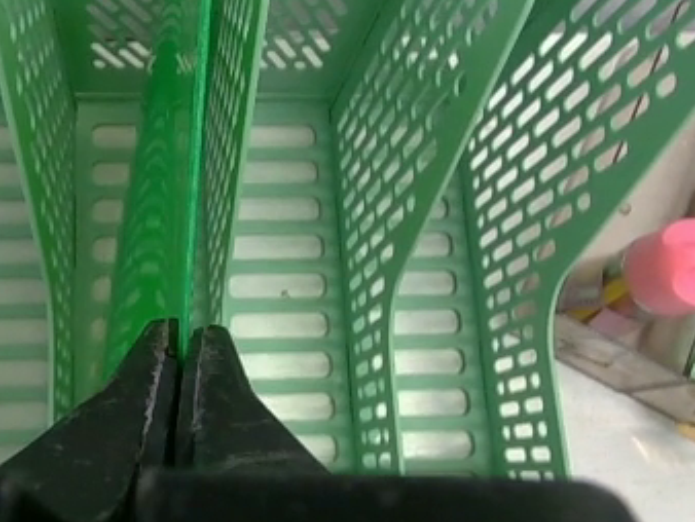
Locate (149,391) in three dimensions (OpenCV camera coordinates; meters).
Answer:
(-0.026, 0.017, 0.104)

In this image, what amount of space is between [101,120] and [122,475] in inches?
16.75

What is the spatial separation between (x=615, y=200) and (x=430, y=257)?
0.519 ft

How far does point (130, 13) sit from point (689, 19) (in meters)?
0.238

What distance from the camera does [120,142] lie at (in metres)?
0.471

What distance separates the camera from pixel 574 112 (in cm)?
38.6

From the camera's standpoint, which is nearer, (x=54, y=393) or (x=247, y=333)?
(x=54, y=393)

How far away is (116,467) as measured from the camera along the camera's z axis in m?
0.079

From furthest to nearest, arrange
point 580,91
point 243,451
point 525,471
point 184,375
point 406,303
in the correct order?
point 406,303
point 525,471
point 580,91
point 184,375
point 243,451

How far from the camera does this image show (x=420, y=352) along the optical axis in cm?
48.6

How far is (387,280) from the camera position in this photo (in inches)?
15.50

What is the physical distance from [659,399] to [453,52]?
0.910 ft

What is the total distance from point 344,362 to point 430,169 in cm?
17.2

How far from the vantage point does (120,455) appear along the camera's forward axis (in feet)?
0.272

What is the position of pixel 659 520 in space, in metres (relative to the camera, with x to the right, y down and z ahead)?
(0.177, 0.150, 0.498)

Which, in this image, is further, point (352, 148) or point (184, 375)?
point (352, 148)

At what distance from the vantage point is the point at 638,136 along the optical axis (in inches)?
13.43

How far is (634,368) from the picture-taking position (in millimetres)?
468

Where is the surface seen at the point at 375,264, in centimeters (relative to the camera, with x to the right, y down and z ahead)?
(1.3, 0.2, 42.1)

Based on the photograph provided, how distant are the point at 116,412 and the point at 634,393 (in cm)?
45.2

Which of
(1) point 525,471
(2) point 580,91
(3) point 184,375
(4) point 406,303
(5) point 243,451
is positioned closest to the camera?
(5) point 243,451

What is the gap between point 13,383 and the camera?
1.407ft

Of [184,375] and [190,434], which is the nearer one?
[190,434]
